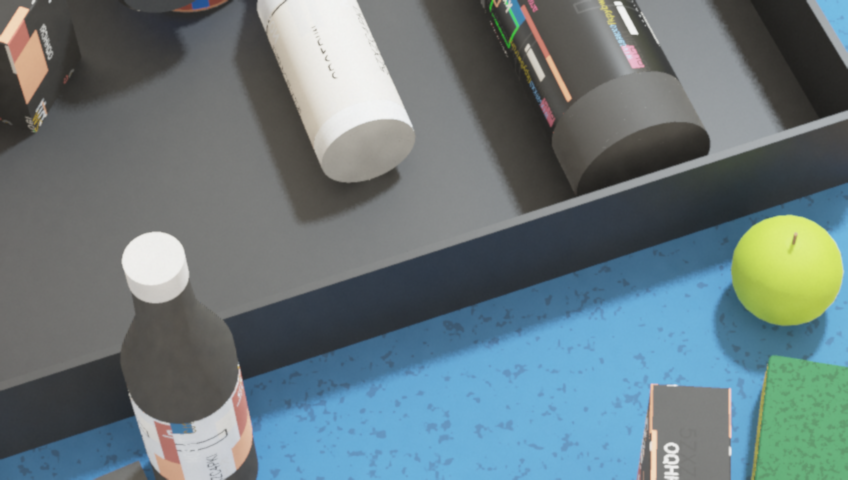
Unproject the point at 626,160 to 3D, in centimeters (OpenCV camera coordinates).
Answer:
(12.1, -4.8, 120.8)

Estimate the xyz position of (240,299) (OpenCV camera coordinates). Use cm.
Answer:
(-11.2, 3.6, 123.2)

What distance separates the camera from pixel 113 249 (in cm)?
125.3

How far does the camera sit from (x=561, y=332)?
3.995 ft

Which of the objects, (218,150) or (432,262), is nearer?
(432,262)

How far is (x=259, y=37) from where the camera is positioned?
1340 millimetres

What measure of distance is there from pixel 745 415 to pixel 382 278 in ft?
0.75

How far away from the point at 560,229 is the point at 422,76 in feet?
0.60

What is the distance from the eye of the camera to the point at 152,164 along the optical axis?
4.222 ft

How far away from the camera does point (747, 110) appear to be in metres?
1.30

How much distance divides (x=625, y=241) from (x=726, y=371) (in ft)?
0.33

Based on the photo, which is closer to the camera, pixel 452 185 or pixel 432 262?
pixel 432 262

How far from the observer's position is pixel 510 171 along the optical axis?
4.193 feet

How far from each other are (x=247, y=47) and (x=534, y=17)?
0.21 m

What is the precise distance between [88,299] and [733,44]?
0.45 meters

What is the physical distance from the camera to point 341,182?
4.187 feet

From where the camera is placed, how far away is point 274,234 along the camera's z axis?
125.6 cm

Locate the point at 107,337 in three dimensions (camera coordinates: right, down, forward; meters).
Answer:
(-0.191, 0.059, 1.219)

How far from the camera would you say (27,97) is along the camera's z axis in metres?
1.27

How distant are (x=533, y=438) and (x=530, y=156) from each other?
19.9 centimetres

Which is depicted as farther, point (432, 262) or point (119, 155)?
point (119, 155)
